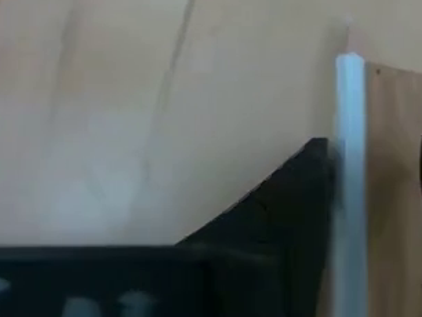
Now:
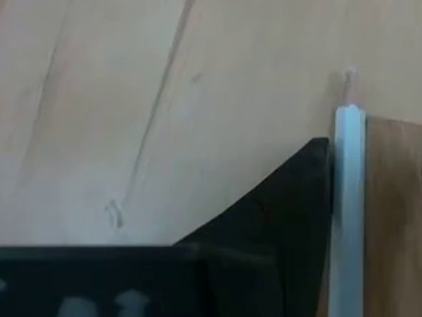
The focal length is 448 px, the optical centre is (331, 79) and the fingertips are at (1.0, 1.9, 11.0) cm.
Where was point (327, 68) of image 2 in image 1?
[336, 21]
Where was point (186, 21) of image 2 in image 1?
out of view
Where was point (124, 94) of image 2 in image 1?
[141, 47]
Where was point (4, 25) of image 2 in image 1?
out of view
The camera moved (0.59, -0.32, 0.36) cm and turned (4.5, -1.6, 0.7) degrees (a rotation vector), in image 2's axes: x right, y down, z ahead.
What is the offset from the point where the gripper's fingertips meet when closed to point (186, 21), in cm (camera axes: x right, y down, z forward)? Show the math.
Same point in image 1: out of view, so can't triangulate
Estimated depth ≈ 10.3 cm
Right of the camera = (x − centre x) × depth ÷ focal length = (186 − 331) × 10.3 ÷ 448 = -3.3 cm
Down from the camera = (y − centre y) × depth ÷ focal length = (21 − 79) × 10.3 ÷ 448 = -1.3 cm
Offset = (right, down, depth) − fingertips = (-3.3, -1.3, 10.3) − (1.0, 1.9, 11.0) = (-4.3, -3.2, -0.7) cm
Between the fingers? no
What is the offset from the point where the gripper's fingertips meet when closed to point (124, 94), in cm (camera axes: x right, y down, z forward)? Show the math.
Same point in image 1: (141, 47)
Lens distortion: small
Without the rotation = (141, 47) rotated by (-4.5, 1.6, -0.7) degrees = (156, 85)
Parallax in x = 156 − 124 = 32 px
Pixels from centre = 156 − 331 = -175 px
Depth = (focal length × move right − pixels from centre × move ahead) ÷ parallax = (448 × 0.59 − (-175) × 0.36) ÷ 32 = (264.32 − (-63)) ÷ 32 = 327.32 ÷ 32 = 10.2 cm
Right of the camera = (x − centre x) × depth ÷ focal length = (124 − 331) × 10.2 ÷ 448 = -4.7 cm
Down from the camera = (y − centre y) × depth ÷ focal length = (94 − 79) × 10.2 ÷ 448 = 0.3 cm
Offset = (right, down, depth) − fingertips = (-4.7, 0.3, 10.2) − (1.0, 1.9, 11.0) = (-5.7, -1.6, -0.8) cm
Between the fingers? no
